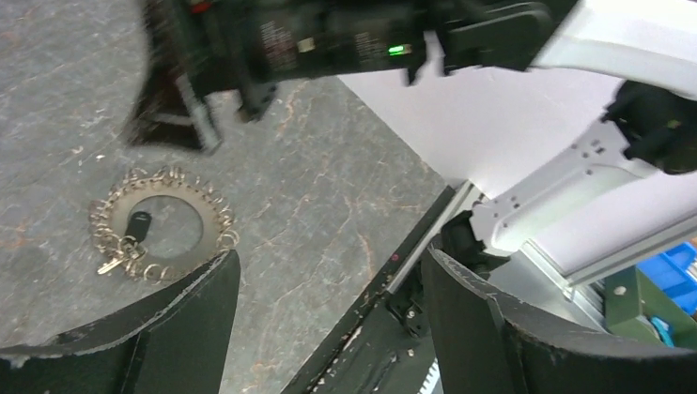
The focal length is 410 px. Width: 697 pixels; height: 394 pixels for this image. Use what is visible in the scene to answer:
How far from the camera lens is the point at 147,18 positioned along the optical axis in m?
0.216

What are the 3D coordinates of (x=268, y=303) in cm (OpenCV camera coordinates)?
(-9.8, 13.0, 48.9)

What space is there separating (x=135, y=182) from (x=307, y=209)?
234 millimetres

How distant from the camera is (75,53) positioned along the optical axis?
0.552 meters

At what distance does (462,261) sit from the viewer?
1.735 feet

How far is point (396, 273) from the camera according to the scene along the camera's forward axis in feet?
2.034

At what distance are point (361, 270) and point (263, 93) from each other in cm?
36.2

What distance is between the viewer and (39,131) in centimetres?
46.3

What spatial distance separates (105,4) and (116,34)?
7.0cm

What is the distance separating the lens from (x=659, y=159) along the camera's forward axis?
0.379 m

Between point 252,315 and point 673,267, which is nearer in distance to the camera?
point 252,315

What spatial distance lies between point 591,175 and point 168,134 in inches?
15.70

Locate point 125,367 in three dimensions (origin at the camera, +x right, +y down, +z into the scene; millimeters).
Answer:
(-38, 29, 67)

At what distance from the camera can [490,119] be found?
2.545 ft

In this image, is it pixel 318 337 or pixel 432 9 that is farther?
pixel 318 337

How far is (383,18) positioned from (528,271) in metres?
0.698

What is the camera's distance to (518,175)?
0.800 meters

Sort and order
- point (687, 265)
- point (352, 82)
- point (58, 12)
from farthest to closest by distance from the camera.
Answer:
point (687, 265), point (352, 82), point (58, 12)

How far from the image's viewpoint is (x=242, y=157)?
59.7 centimetres

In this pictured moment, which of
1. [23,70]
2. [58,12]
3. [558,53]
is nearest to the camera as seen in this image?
[558,53]

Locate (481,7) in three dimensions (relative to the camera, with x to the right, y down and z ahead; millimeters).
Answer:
(71, -102, 222)

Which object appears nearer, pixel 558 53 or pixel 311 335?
pixel 558 53

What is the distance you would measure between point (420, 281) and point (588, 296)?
46.2 centimetres
